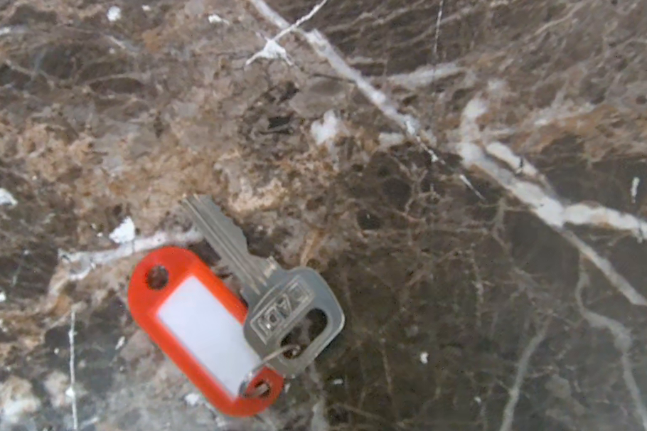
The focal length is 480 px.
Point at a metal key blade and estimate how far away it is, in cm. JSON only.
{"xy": [217, 227], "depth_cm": 13.1}
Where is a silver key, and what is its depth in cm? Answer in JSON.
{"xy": [284, 296], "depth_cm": 12.9}
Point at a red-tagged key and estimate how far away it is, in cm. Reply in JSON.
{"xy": [189, 314], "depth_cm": 12.7}
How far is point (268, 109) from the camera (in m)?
0.13
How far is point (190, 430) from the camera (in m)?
0.13
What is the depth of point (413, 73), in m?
0.14
